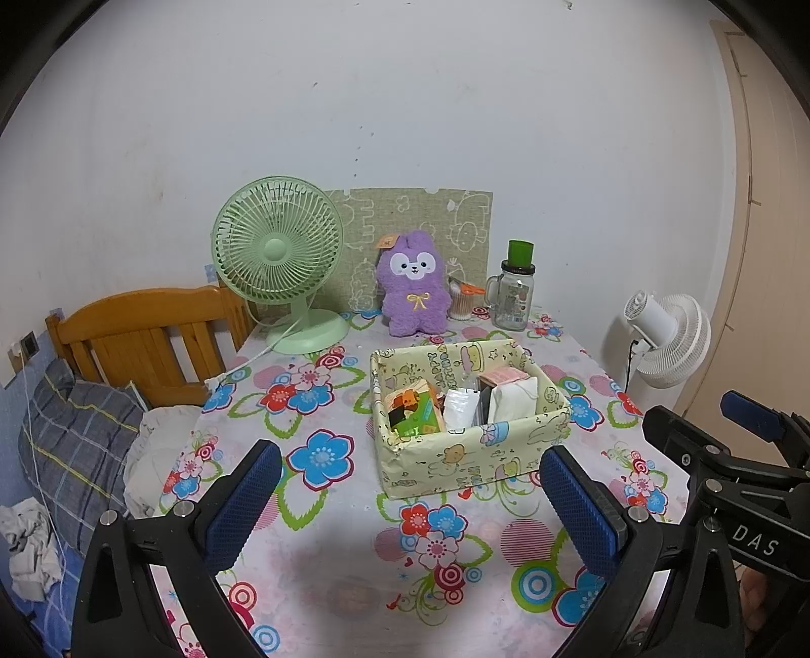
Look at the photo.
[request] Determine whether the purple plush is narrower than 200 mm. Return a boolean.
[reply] True
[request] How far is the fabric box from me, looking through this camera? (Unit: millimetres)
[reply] Around 261 mm.
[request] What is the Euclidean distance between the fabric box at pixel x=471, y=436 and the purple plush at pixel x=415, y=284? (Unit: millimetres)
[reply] It comes to 392 mm.
